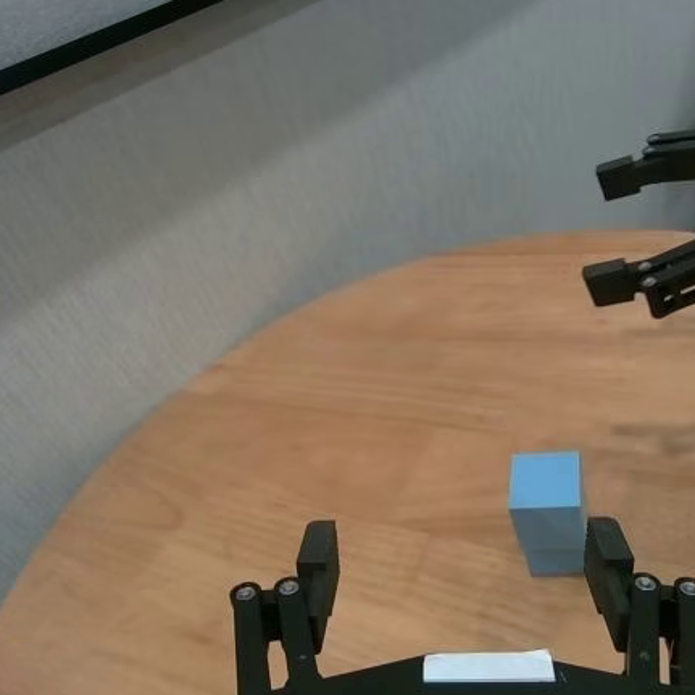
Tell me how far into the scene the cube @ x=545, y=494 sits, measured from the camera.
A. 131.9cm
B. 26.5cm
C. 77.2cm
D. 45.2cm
B
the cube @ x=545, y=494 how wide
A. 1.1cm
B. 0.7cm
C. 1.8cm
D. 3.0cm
D
